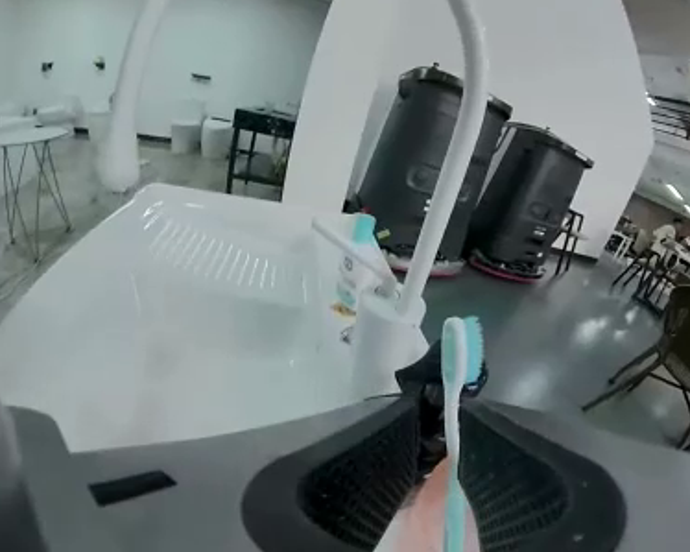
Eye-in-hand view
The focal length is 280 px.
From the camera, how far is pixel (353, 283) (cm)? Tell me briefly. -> Pixel (353, 283) lies at roughly 35.8 centimetres from the camera.
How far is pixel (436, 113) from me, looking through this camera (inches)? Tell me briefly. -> In this image, the depth of pixel (436, 113) is roughly 44.3 inches.
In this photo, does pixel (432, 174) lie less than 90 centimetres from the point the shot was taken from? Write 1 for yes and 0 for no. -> 0
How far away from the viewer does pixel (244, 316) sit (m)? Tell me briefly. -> The camera sees pixel (244, 316) at a depth of 0.449 metres.
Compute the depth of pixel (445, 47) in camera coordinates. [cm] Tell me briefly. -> In camera coordinates, pixel (445, 47) has a depth of 127.1 centimetres.
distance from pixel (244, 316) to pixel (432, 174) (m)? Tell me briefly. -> The distance separating pixel (244, 316) and pixel (432, 174) is roughly 1.139 metres.
